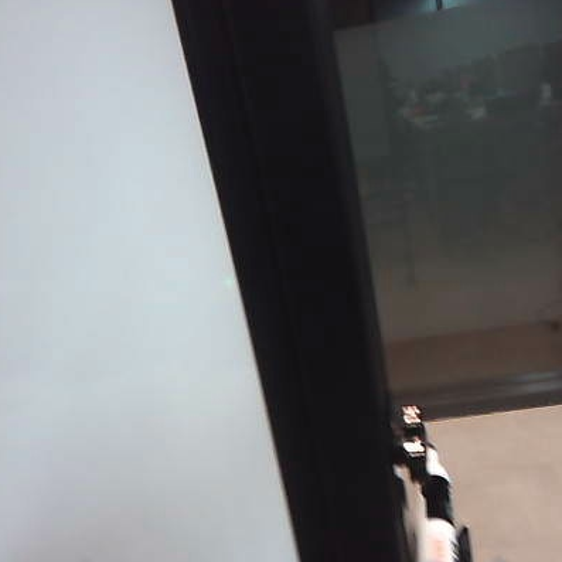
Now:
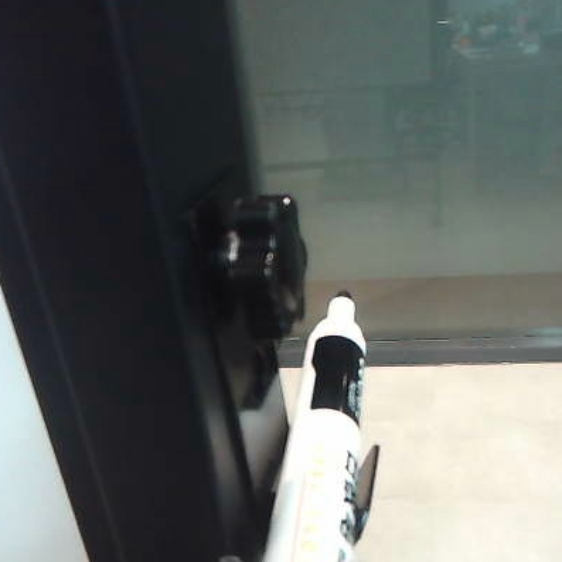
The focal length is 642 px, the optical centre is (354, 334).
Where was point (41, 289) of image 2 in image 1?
[323, 476]
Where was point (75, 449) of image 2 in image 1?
[326, 550]
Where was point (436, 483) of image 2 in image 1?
hidden
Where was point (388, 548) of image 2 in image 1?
out of view
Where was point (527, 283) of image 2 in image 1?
[506, 336]
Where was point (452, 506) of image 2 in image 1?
hidden
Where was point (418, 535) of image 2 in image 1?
out of view
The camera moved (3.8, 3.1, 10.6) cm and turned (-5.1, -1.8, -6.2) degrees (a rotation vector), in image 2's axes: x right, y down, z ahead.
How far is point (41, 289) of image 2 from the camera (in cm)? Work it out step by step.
In image 1: (323, 476)
Lens distortion: small
With the camera's turn undone = (323, 476) rotated by (5.1, 1.8, 6.2) degrees = (332, 414)
Disparity in x = 332 - 41 = 291 px
Pixels from centre = 332 - 354 = -22 px
Depth = (focal length · move right - pixels from centre · move ahead) / disparity = (642 · 3.8 - (-22) · 10.6) / 291 = (2439.6 - (-233.2)) / 291 = 2672.8 / 291 = 9.2 cm
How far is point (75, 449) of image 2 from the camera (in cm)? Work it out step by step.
In image 1: (326, 550)
Lens distortion: small
With the camera's turn undone = (326, 550) rotated by (5.1, 1.8, 6.2) degrees = (327, 485)
Disparity in x = 327 - 75 = 252 px
Pixels from centre = 327 - 354 = -27 px
Depth = (focal length · move right - pixels from centre · move ahead) / disparity = (642 · 3.8 - (-27) · 10.6) / 252 = (2439.6 - (-286.2)) / 252 = 2725.8 / 252 = 10.8 cm
